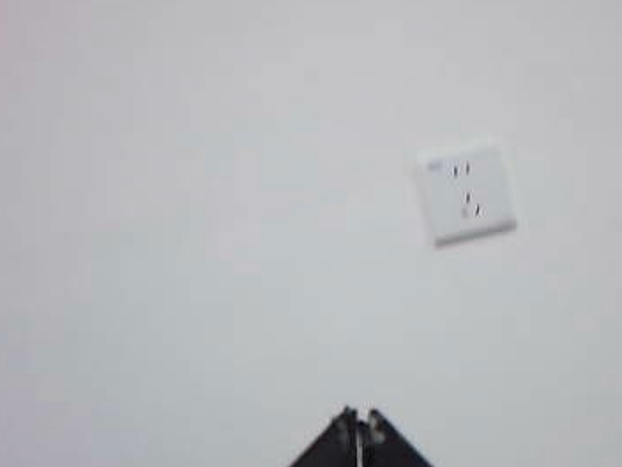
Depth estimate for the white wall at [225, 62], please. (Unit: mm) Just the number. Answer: 804
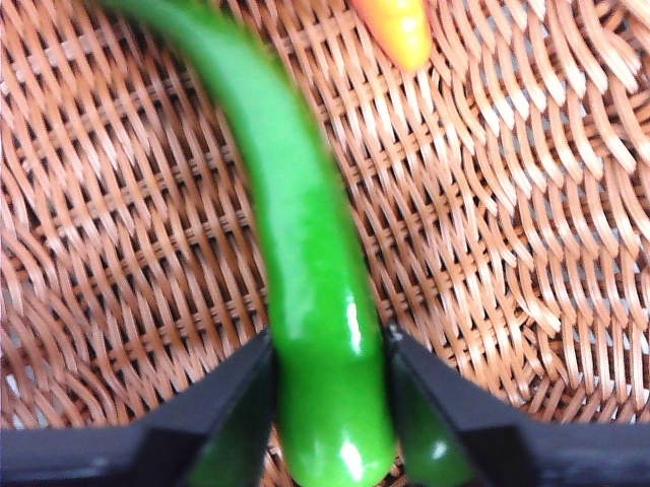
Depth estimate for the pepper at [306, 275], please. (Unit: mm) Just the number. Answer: 110
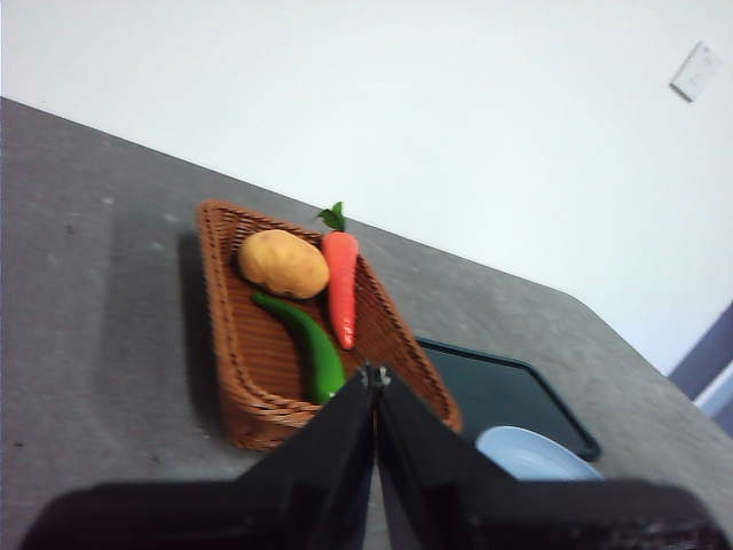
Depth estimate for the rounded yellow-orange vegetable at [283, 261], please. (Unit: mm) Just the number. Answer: 497
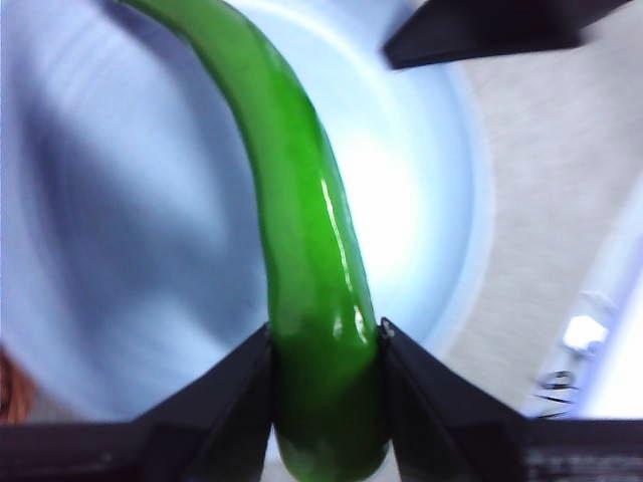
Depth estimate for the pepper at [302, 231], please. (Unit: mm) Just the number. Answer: 118
